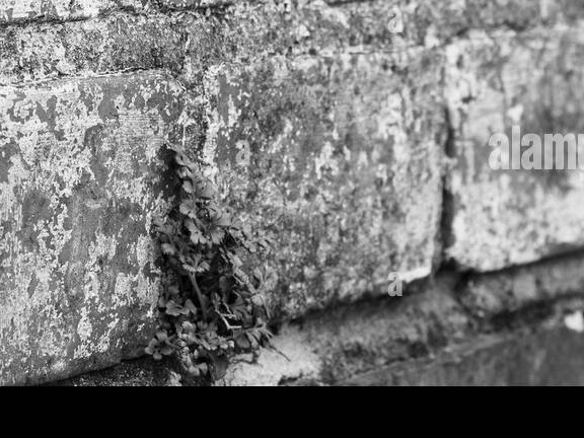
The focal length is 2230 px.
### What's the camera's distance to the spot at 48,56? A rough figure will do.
505 mm

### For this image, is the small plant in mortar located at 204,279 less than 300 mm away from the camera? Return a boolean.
false

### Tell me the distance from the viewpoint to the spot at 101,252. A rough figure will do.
515 mm

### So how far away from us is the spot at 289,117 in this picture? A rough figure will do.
554 mm

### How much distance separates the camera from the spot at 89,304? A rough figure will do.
513 mm

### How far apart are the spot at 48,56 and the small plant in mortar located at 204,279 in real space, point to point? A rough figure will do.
70 mm

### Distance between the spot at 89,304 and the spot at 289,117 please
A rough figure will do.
74 mm

